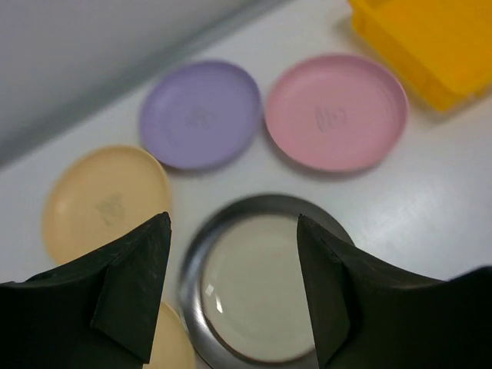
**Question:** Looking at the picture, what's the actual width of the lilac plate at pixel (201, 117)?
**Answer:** 194 mm

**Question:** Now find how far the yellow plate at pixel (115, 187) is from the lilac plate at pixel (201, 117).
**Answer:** 172 mm

